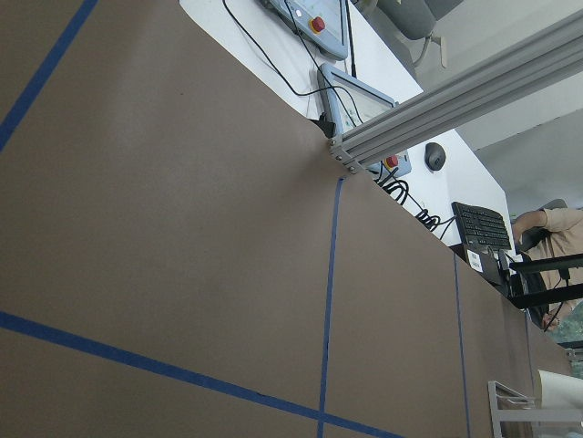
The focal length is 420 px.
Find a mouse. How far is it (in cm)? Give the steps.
Location: (434, 151)
Endpoints: (435, 142), (435, 170)
Span in the image = 170 - 142 = 28 px
Physical span: about 8.6 cm
Depth = focal length * physical span / span in the image = 420 * 8.6 / 28 = 129.0 cm
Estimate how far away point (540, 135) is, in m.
2.260
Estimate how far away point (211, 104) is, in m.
0.506
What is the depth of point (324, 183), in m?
0.632
